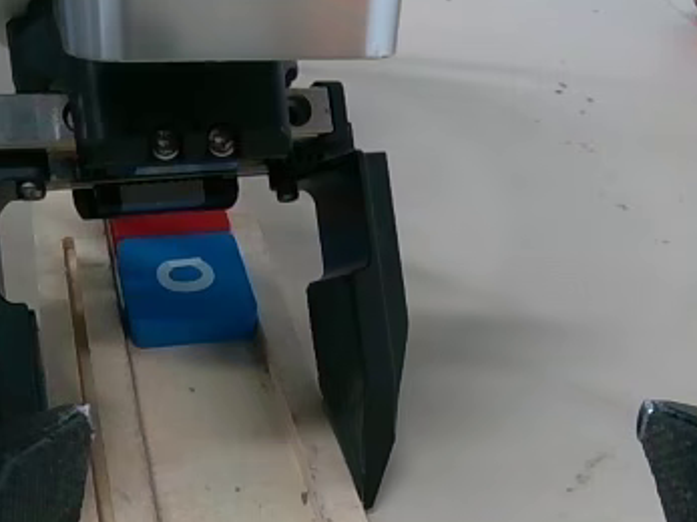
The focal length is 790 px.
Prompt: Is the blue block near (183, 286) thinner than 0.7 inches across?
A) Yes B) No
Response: B)

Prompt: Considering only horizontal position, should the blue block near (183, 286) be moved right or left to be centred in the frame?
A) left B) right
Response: B)

